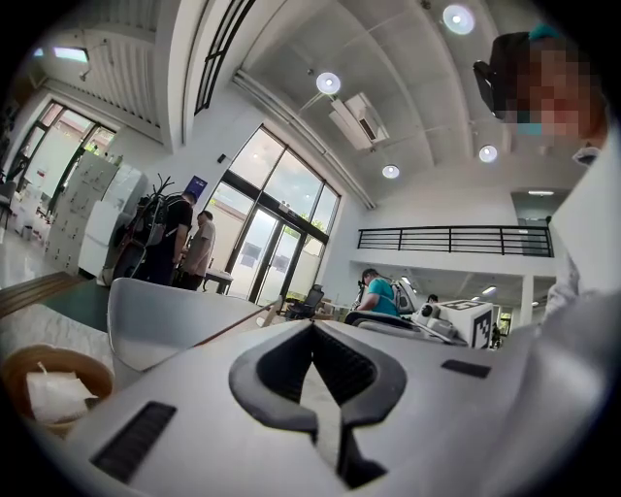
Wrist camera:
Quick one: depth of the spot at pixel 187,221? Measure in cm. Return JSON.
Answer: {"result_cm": 118.1}
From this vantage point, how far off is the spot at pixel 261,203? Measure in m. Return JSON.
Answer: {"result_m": 3.349}
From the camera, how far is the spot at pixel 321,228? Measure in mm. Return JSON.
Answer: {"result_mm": 4729}
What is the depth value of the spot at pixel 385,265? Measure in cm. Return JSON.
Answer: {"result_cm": 459.0}
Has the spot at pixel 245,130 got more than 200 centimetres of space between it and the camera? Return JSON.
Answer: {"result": true}
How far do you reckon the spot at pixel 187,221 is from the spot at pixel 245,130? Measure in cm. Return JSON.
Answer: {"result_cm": 296.8}
